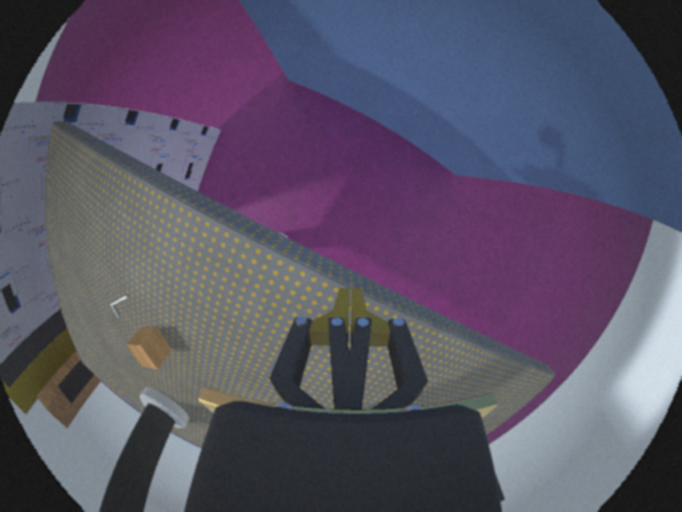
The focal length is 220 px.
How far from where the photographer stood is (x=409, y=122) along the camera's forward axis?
0.661 meters

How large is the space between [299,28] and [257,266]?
0.578m

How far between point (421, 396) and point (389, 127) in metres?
0.960

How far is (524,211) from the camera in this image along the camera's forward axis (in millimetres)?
986

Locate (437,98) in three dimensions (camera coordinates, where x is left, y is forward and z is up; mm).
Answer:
(-229, 406, 374)

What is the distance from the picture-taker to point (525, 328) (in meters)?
1.316

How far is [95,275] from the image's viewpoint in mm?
145

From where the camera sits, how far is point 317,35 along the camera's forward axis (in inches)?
13.52

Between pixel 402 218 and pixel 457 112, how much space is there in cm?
61.9

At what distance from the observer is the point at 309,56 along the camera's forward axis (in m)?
0.476

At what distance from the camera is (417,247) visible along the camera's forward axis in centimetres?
106.4

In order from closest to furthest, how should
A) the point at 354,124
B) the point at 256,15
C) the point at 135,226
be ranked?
the point at 135,226
the point at 256,15
the point at 354,124

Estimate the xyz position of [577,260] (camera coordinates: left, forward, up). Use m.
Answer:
(-1.943, 1.108, -0.038)

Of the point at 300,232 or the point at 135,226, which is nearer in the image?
the point at 135,226

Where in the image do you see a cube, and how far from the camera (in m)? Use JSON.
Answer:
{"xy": [149, 347], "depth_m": 0.147}

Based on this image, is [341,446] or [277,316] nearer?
[341,446]

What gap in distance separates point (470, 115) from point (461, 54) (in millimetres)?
201

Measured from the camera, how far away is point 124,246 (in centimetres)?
13.4
